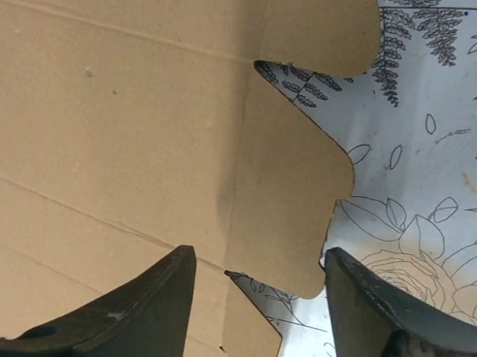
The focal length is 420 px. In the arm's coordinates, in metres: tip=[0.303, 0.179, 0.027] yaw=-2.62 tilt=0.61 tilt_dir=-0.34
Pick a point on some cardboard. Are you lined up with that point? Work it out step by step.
Cardboard: pixel (76, 77)
Where the gripper would land if it went straight down: (280, 230)
Gap right in the image ≈ -0.095 m
Gap up in the image ≈ 0.054 m
Image right, in the arm's axes = (cos(yaw), sin(yaw)) = (cos(-2.62), sin(-2.62)) = (-0.867, -0.498)
Image up, in the arm's axes = (-sin(yaw), cos(yaw)) = (0.498, -0.867)
Move = gap right · image right + gap up · image up = -0.095 · (-0.867, -0.498) + 0.054 · (0.498, -0.867) = (0.109, 0.000) m
Goal = tip + move = (0.303, 0.179) + (0.109, 0.000) = (0.412, 0.179) m
Length of the move = √(0.109² + 0.000²) = 0.109 m
Lined up (within 0.02 m)? 0.109 ≥ 0.02, so no
